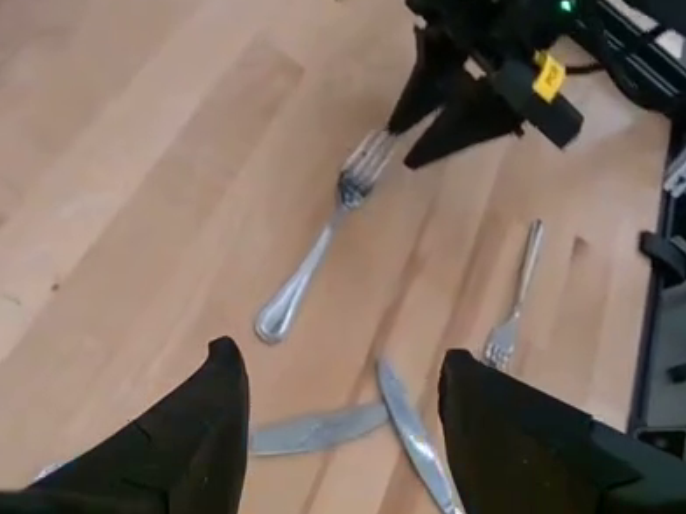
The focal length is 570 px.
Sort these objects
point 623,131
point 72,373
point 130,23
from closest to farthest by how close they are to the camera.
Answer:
point 72,373
point 130,23
point 623,131

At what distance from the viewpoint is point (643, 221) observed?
614mm

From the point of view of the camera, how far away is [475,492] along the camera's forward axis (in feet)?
0.292

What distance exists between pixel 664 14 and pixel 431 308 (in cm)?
22.9

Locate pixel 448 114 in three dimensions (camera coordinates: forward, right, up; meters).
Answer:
(0.387, 0.069, 0.094)

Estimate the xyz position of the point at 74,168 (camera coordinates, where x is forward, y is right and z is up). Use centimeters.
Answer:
(33.8, -16.7, 5.5)

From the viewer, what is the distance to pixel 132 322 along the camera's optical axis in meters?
0.323

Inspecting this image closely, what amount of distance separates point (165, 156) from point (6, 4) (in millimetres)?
142

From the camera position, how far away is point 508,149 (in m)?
0.549

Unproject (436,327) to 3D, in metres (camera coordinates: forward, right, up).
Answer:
(0.433, 0.069, -0.054)

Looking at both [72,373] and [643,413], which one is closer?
[72,373]

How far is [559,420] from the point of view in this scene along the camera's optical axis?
0.077 m

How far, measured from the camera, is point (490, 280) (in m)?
0.478

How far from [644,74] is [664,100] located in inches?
1.53

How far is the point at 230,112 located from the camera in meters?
0.411

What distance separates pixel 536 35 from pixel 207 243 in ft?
0.793

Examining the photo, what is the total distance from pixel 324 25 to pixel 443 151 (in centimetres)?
17.6

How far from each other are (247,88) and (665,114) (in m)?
0.535

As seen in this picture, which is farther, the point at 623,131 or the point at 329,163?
the point at 623,131

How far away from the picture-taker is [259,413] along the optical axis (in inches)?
13.46

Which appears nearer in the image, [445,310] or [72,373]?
[72,373]

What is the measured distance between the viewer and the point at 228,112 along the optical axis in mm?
411

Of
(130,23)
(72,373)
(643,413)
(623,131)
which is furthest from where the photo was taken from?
(623,131)
